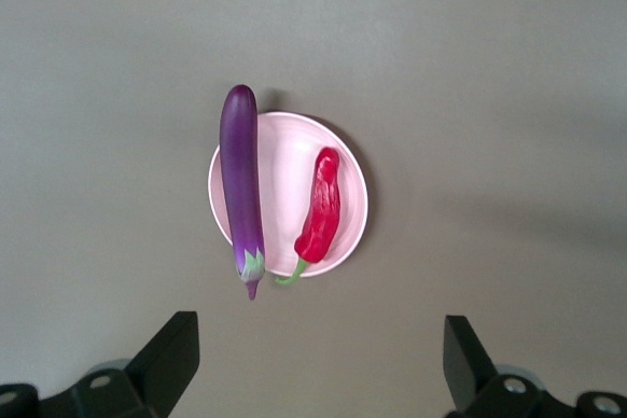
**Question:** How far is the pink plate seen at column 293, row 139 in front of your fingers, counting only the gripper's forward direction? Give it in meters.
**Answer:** ~0.327 m

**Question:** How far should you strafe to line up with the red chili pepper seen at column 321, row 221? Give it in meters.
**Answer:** left: 0.020 m

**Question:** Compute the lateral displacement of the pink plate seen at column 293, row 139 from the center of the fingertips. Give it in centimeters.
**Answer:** left: 5.3 cm

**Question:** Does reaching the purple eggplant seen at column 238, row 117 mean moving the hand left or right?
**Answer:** left

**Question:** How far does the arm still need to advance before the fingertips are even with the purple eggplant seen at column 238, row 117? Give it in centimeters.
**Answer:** ~27.0 cm

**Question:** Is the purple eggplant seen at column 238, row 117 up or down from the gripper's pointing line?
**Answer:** up

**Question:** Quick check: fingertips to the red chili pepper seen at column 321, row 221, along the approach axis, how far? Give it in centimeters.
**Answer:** ~29.9 cm

